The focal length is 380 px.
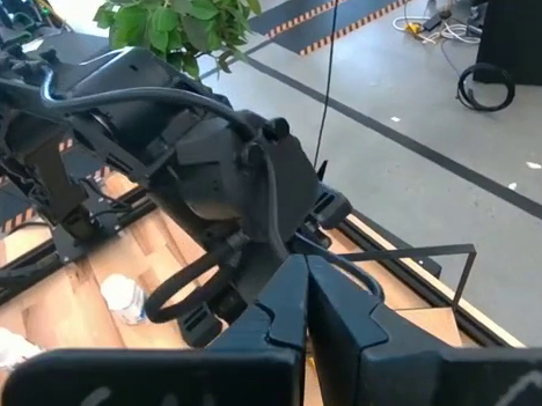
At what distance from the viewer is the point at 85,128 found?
0.237 meters

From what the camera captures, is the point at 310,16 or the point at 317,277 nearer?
the point at 317,277

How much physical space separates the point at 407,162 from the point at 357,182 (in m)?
0.275

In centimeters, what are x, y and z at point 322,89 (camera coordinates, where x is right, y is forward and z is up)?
(33.9, 247.7, 74.4)

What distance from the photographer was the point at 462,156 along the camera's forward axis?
183.7 centimetres

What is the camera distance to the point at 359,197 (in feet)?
5.914

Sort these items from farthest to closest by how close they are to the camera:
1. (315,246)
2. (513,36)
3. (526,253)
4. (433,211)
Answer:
(513,36) → (433,211) → (526,253) → (315,246)

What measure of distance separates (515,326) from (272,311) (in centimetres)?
154.6

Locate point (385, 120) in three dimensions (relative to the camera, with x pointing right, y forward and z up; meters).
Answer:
(0.649, 2.141, 0.467)

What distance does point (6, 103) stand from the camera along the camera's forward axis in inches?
14.05

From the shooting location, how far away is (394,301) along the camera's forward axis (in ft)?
1.791

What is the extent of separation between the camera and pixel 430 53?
2.506 m

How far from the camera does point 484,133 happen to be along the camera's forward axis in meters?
1.914

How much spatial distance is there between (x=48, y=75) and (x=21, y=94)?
0.054 metres

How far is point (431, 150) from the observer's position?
1.909 metres

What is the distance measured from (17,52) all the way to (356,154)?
1.798 m

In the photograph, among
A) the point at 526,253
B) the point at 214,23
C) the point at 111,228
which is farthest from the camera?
the point at 526,253

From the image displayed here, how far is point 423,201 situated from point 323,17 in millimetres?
2117

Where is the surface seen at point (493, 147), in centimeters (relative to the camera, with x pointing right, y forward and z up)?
(109.4, 183.6, 27.3)

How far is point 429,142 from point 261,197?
194.3cm

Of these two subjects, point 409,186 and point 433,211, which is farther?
point 409,186

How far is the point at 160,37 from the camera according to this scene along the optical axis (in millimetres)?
473

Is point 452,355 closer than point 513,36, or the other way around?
point 452,355
